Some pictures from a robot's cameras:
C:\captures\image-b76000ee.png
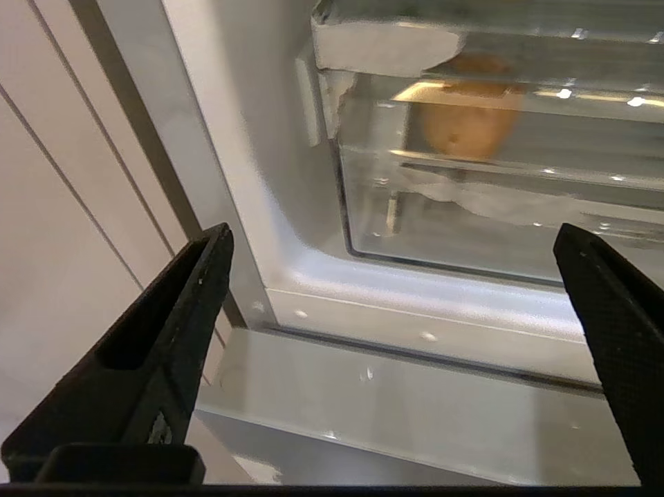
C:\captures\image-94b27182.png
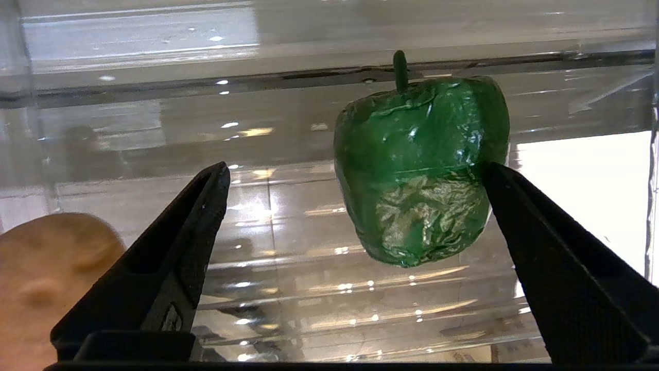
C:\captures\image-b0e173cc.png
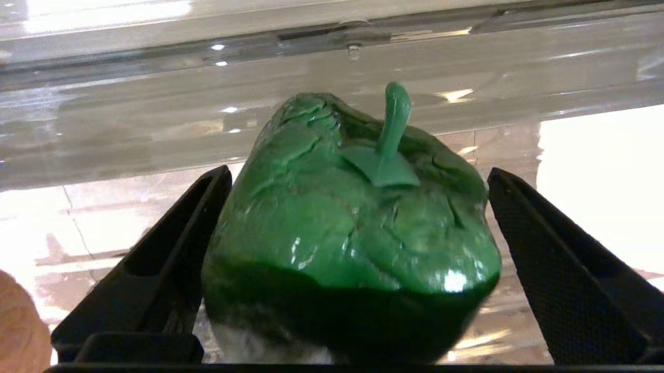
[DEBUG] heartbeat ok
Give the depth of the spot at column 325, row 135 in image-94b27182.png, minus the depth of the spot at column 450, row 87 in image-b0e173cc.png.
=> 3.6 cm.
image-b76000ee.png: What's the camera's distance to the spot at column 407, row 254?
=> 26.3 cm.
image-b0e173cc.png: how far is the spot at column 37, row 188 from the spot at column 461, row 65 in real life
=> 27.5 cm.
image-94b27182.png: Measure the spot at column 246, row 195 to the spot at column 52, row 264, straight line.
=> 11.8 cm.
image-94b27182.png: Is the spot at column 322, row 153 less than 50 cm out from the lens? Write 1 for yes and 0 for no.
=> 1
